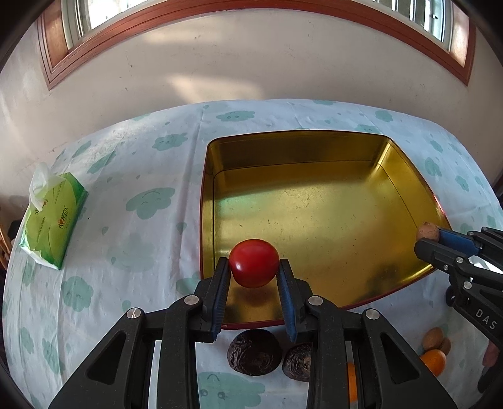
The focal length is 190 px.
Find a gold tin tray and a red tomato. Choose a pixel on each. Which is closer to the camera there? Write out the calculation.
Gold tin tray: pixel (341, 203), depth ≈ 19.9 cm
Red tomato: pixel (254, 260), depth ≈ 10.5 cm
Depths: 10.5 < 19.9
Answer: red tomato
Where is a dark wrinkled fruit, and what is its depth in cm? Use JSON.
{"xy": [254, 354], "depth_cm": 10.3}
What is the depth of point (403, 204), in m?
0.195
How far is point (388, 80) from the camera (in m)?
0.369
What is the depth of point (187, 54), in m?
0.340
